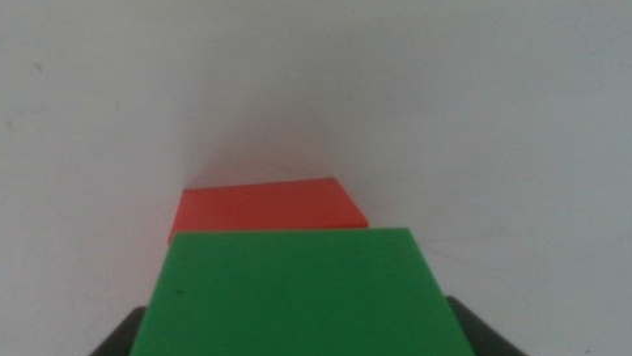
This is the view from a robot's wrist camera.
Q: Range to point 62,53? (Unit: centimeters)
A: 17.1
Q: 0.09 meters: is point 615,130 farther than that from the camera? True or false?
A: true
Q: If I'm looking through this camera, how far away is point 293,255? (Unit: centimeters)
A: 11.5
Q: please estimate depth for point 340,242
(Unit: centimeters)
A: 12.1
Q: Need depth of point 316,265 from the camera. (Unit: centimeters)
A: 11.2
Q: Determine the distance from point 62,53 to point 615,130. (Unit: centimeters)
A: 17.8
